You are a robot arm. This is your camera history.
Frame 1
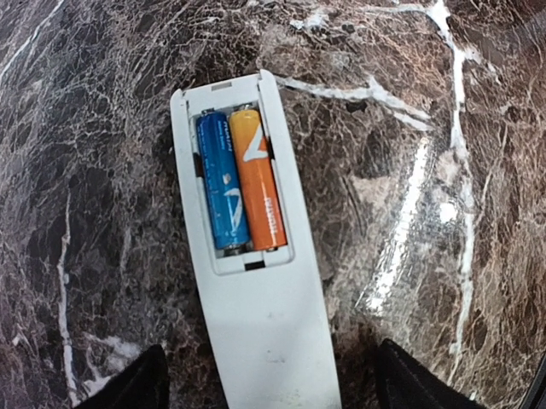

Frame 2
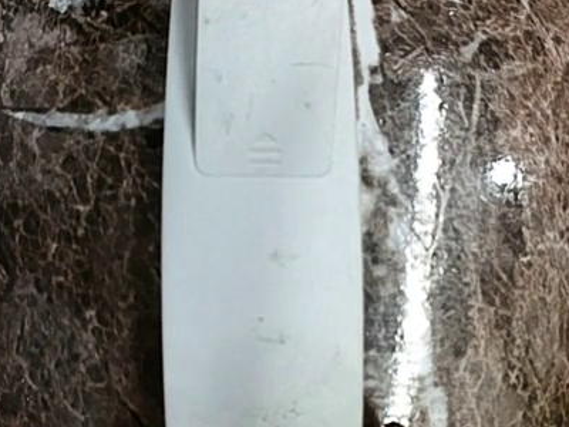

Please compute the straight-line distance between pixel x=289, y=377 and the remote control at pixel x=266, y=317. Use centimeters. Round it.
1 cm
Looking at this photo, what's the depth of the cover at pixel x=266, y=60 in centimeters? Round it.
8 cm
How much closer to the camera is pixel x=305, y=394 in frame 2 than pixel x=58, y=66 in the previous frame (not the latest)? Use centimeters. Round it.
4 cm
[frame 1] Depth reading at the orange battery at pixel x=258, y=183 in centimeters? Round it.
8 cm
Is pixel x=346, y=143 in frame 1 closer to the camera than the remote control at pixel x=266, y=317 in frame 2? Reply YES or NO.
NO
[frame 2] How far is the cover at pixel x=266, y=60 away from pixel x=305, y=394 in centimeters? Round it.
6 cm
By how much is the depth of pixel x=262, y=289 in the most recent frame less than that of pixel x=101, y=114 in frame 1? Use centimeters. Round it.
3 cm
